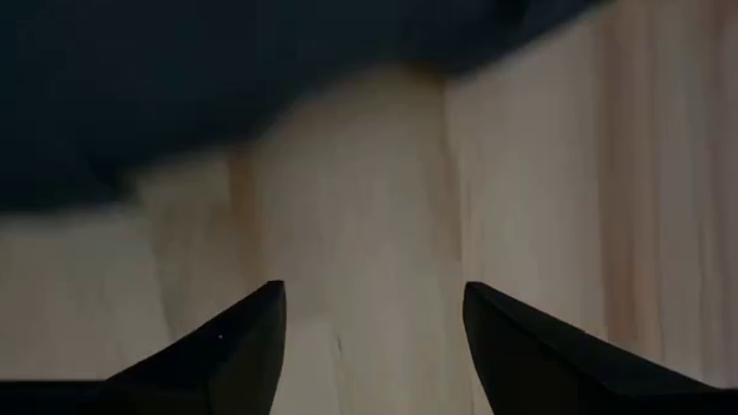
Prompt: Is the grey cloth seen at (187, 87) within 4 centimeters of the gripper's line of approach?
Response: no

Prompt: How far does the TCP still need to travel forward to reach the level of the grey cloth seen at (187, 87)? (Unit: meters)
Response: 0.148 meters along the approach axis.

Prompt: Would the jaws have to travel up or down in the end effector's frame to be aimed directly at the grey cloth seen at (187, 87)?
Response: Move the gripper up.

